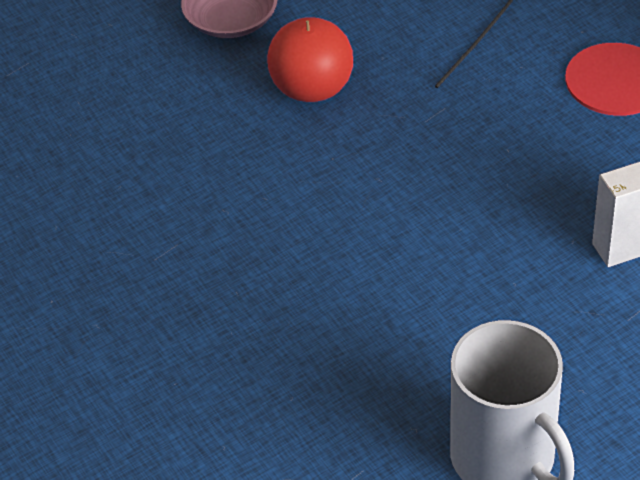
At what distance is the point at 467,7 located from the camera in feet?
5.411

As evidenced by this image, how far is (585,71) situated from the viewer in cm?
157.7

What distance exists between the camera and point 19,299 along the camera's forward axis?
4.714 feet

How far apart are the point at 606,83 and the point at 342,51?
24.2 centimetres

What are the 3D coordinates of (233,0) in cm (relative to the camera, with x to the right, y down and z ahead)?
(-8.3, -23.0, 166.6)

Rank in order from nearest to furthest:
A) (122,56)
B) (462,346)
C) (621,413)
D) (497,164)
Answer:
1. (462,346)
2. (621,413)
3. (497,164)
4. (122,56)

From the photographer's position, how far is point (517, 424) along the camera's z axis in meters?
1.220

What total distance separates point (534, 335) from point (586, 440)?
4.52 inches

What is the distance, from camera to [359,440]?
52.24 inches

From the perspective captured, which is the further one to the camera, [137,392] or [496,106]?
[496,106]

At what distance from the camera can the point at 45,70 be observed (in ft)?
5.315

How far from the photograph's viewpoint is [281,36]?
153.9cm

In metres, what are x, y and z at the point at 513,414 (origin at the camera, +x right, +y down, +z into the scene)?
(0.135, 0.122, 1.210)

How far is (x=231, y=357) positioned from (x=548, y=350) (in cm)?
27.2

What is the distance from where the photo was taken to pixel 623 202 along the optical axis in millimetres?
1372

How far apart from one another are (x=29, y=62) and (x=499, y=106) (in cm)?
44.1

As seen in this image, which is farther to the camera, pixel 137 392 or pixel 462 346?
pixel 137 392
